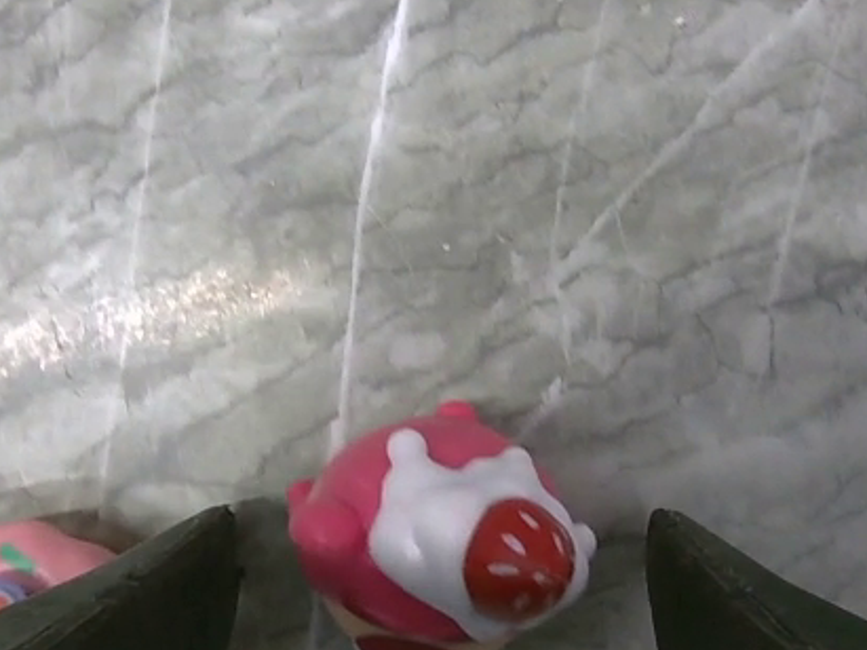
Measured from the fingertips, the pink-and-red toy near column 441, row 547 is 5.8 centimetres away.
